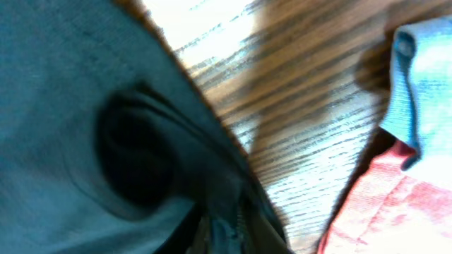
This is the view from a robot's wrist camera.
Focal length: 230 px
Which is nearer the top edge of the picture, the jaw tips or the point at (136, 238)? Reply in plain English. The jaw tips are nearer the top of the picture than the point at (136, 238).
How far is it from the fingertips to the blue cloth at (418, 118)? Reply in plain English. roughly 0.072 metres
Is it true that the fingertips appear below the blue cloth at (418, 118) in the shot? yes
